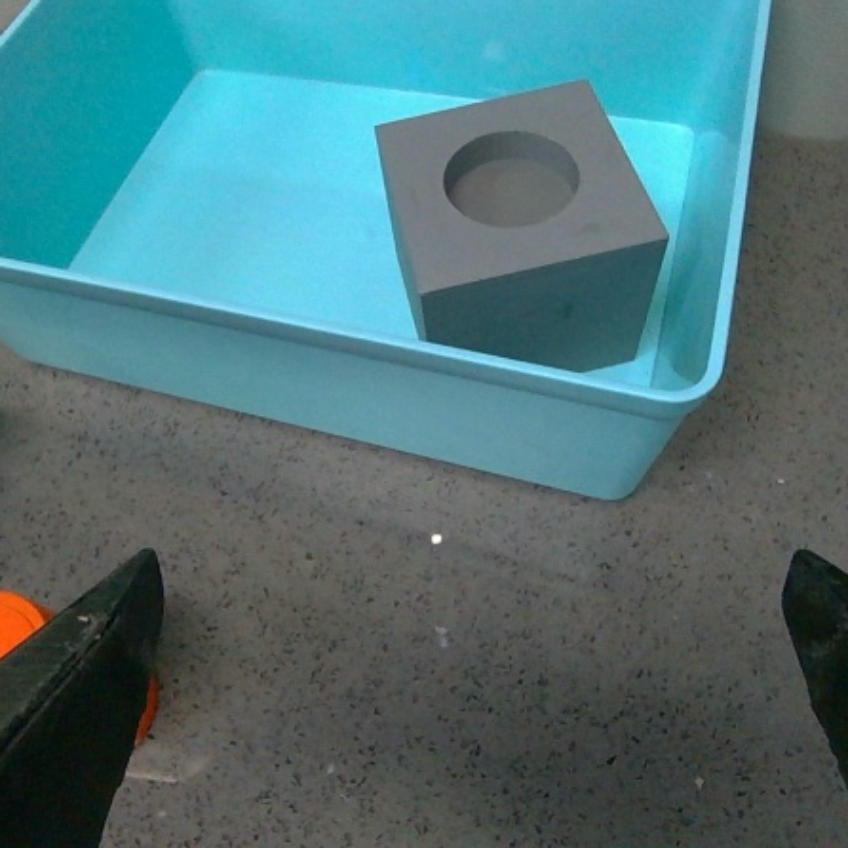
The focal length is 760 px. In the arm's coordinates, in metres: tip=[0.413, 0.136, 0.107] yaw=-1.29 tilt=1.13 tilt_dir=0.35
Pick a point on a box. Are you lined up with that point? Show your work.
Box: pixel (143, 191)
Spot straight below the gripper: (498, 783)
Offset right in the picture ~ -0.174 m
Offset up in the picture ~ 0.294 m
Picture right, in the arm's axes = (cos(yaw), sin(yaw)) = (cos(-1.29), sin(-1.29)) = (0.277, -0.961)
Picture up, in the arm's axes = (-sin(yaw), cos(yaw)) = (0.961, 0.277)
Move = offset right * picture right + offset up * picture up = -0.174 * (0.277, -0.961) + 0.294 * (0.961, 0.277) = (0.234, 0.249) m
New position = tip + move = (0.413, 0.136) + (0.234, 0.249) = (0.647, 0.385) m
Length of the move = sqrt(0.234**2 + 0.249**2) = 0.342 m
Lined up (within 0.02 m)? 0.342 >= 0.02, so no
